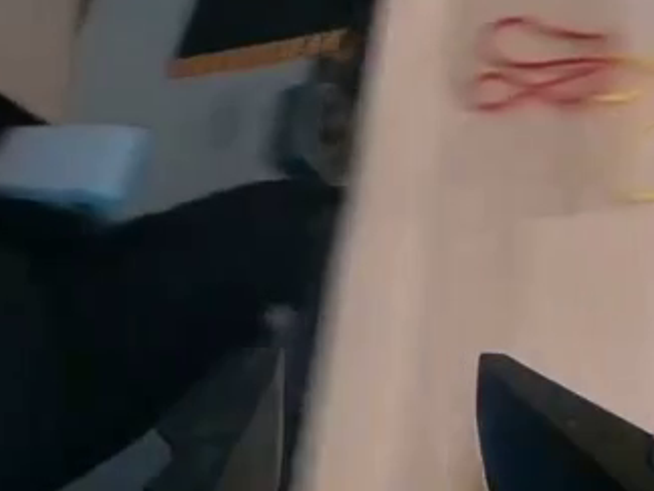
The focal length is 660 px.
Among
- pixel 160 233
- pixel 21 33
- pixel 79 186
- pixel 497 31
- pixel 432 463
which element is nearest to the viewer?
pixel 432 463

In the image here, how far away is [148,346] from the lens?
0.377 meters

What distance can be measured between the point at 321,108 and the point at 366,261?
8.0cm

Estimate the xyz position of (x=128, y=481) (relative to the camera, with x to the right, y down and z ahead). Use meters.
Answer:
(-0.019, 0.022, 0.061)

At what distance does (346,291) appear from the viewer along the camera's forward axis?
1.090 ft

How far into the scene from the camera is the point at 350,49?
409 mm

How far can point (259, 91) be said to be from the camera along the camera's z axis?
5.552 ft

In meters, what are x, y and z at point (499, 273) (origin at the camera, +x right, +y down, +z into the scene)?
(0.079, 0.013, 0.300)

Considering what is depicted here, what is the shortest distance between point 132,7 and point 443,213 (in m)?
2.127

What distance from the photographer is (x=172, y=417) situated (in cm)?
7.7

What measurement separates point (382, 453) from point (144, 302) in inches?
7.12

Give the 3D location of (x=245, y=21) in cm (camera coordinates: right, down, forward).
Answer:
(-23.0, -62.8, 185.2)

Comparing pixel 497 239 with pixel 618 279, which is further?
pixel 497 239

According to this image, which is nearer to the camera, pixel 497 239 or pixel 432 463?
pixel 432 463

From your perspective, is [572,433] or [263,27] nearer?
[572,433]

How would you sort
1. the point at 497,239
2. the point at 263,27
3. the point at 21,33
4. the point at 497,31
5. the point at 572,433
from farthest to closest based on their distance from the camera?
the point at 21,33 > the point at 263,27 > the point at 497,31 > the point at 497,239 > the point at 572,433

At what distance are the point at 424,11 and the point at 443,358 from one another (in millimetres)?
216

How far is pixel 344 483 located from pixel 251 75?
1.561m

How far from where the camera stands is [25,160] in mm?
505

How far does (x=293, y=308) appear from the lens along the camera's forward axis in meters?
0.342

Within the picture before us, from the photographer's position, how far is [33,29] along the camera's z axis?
2145 millimetres

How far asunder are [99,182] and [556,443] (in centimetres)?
42.1

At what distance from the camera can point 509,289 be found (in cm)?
29.5
